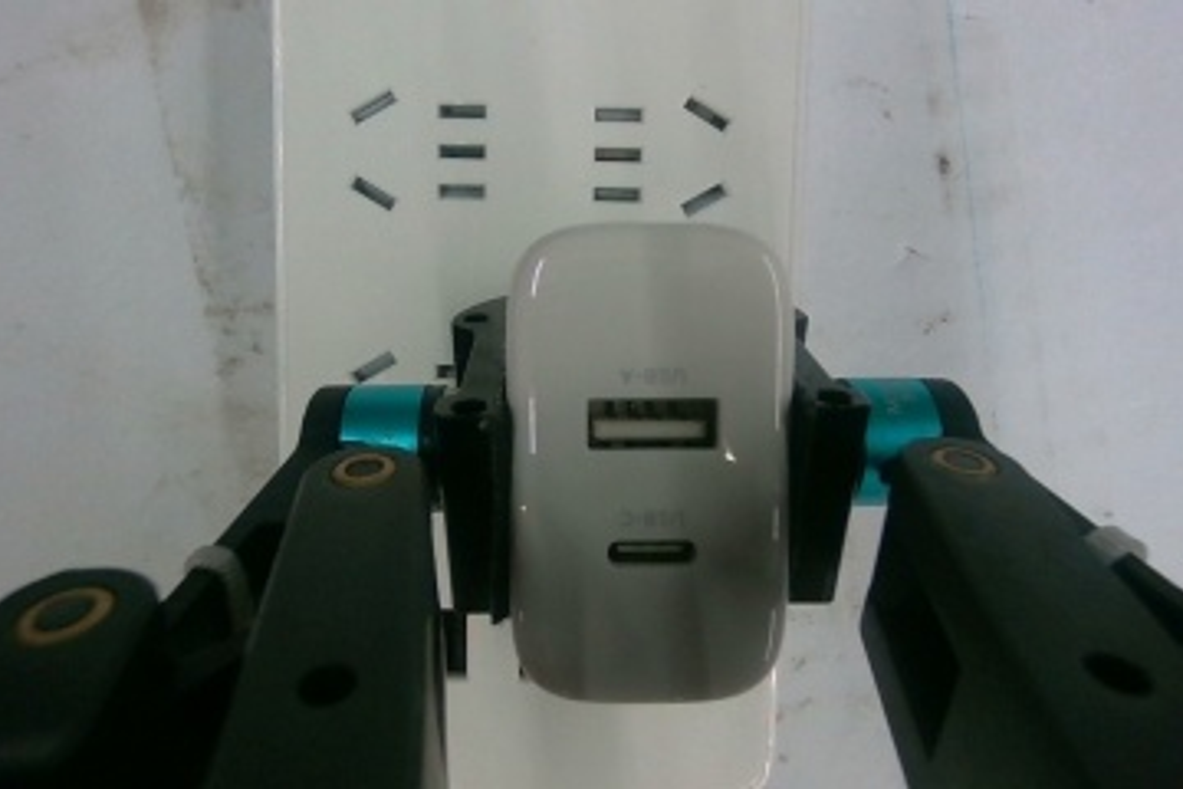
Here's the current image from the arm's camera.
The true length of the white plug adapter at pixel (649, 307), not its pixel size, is 5 centimetres.
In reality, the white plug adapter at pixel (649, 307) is 3 centimetres wide.
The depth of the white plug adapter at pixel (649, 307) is 8 centimetres.
